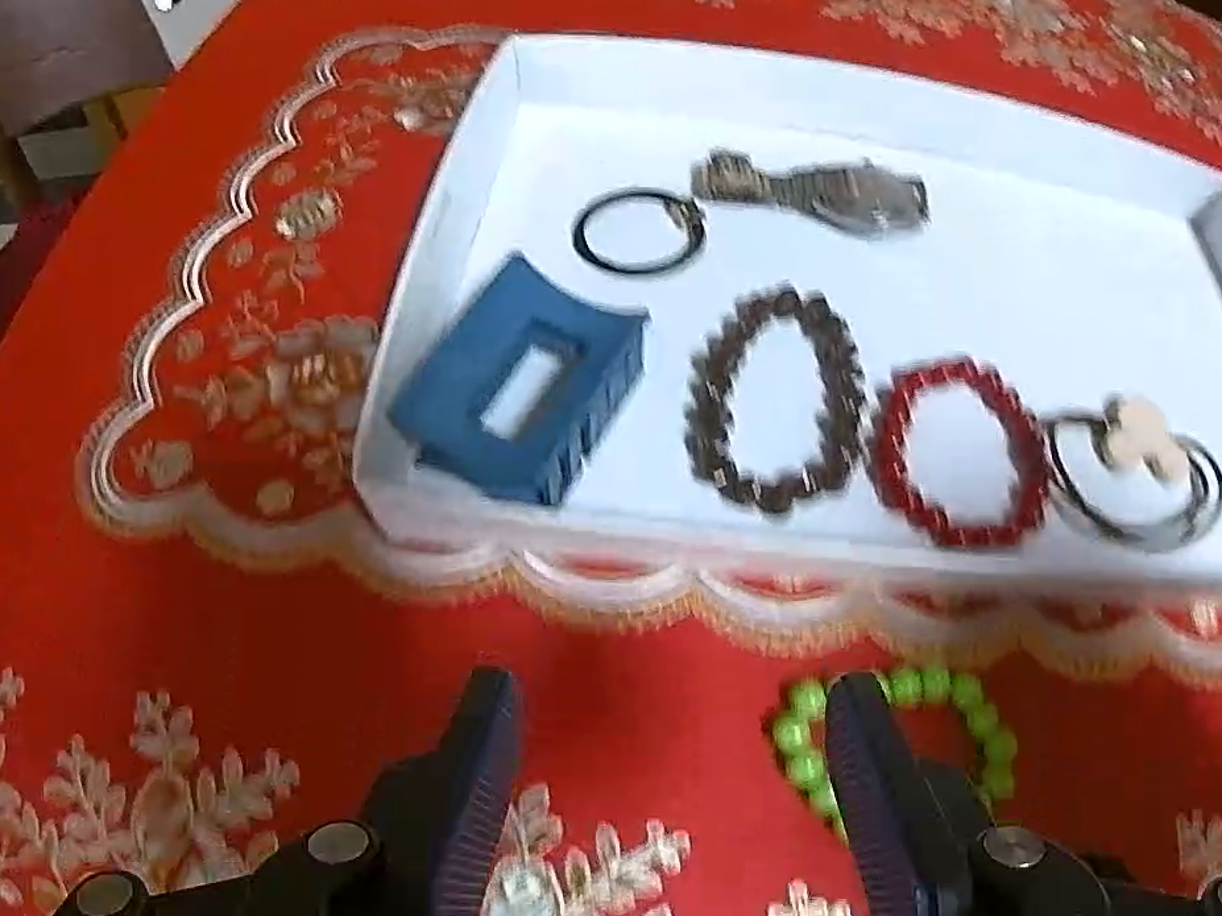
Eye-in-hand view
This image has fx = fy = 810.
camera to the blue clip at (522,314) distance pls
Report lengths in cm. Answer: About 22.4 centimetres.
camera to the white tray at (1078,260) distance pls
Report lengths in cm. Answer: About 29.5 centimetres.
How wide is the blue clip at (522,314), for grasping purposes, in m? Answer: roughly 0.052 metres
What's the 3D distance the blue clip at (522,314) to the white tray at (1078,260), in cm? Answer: Straight line: 22.7 centimetres.
